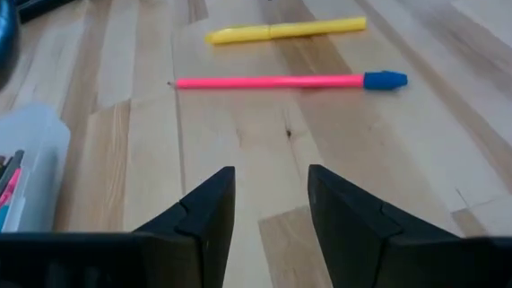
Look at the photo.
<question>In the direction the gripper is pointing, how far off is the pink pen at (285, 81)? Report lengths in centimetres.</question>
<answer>11.5 cm along the approach axis.</answer>
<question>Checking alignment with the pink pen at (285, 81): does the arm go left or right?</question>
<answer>Going by the photo, right.</answer>
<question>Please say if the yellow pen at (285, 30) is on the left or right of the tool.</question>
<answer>right</answer>
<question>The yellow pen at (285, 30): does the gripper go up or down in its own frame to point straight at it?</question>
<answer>Move up.</answer>
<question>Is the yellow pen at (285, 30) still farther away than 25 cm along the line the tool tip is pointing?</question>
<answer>no</answer>
